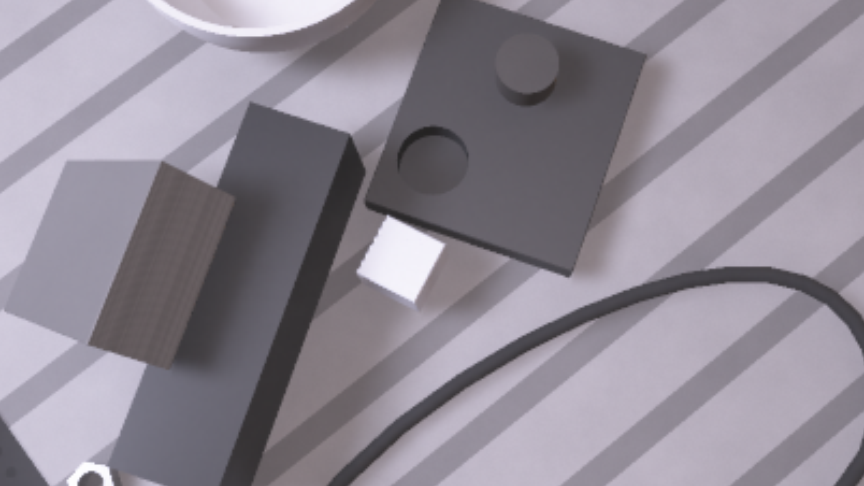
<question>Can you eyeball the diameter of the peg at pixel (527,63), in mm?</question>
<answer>25</answer>
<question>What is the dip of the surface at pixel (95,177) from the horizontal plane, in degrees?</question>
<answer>42</answer>
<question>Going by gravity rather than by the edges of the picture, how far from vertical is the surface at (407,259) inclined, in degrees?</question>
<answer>90</answer>
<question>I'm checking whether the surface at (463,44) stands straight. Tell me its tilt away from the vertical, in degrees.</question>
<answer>90</answer>
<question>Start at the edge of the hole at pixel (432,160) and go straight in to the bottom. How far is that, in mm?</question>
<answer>11</answer>
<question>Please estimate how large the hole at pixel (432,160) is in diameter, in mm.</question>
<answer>29</answer>
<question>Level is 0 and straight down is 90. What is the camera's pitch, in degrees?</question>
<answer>76</answer>
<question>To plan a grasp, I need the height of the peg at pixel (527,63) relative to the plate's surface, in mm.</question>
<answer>13</answer>
